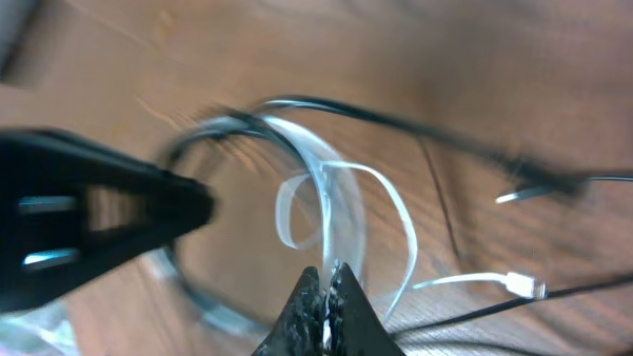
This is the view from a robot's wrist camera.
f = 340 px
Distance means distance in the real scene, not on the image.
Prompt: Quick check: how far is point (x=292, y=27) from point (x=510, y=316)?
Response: ~42.4 cm.

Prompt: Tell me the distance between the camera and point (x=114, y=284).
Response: ~60.8 cm.

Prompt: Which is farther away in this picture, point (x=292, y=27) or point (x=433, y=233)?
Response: Point (x=292, y=27).

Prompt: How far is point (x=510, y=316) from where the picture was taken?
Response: ~23.6 cm.

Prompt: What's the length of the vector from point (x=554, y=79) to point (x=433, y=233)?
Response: ~15.0 cm.

